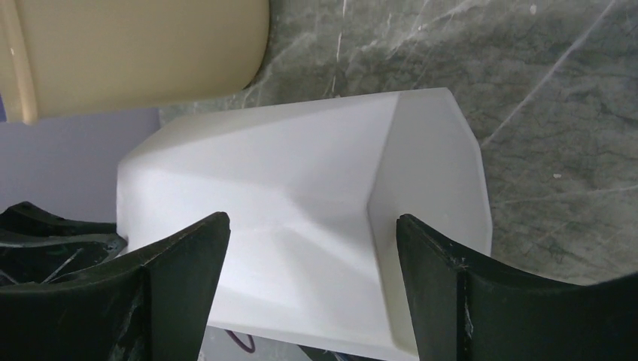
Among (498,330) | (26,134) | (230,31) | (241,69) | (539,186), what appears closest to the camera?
(498,330)

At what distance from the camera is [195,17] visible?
31.5 cm

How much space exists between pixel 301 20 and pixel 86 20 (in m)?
0.19

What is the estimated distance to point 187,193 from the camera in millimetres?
227

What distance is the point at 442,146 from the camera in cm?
19.0

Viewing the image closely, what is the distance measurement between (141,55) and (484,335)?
0.34 m

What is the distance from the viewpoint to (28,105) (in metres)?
0.27

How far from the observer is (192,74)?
0.35m

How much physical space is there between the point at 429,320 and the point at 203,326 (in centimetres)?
7.9

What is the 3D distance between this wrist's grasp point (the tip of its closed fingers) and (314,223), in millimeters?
2

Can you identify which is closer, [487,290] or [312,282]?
[487,290]

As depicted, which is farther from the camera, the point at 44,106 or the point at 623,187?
the point at 44,106

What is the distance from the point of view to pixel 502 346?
6.2 centimetres

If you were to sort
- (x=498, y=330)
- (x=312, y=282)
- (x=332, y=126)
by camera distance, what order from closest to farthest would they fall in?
(x=498, y=330) < (x=312, y=282) < (x=332, y=126)

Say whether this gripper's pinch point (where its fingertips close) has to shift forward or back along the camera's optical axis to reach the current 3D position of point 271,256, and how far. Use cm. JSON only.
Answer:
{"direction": "forward", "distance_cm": 2.1}

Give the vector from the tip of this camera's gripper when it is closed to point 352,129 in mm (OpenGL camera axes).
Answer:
(20, 44, -20)

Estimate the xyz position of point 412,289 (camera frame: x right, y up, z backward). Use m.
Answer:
(0.032, -0.041, -0.120)

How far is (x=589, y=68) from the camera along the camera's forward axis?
0.630 feet

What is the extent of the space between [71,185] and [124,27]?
0.53 m

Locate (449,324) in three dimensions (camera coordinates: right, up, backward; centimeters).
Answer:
(3.3, -3.8, -8.5)

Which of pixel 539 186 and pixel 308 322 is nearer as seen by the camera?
pixel 308 322

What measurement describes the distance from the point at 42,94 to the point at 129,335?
289 millimetres

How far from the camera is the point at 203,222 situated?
12.5 centimetres

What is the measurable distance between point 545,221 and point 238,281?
210 mm

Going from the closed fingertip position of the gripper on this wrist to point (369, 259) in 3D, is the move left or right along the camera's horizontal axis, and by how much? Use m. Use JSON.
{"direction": "right", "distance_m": 0.025}

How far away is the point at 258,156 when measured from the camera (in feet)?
0.64

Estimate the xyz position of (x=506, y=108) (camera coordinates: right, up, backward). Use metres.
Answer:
(0.128, 0.049, -0.228)
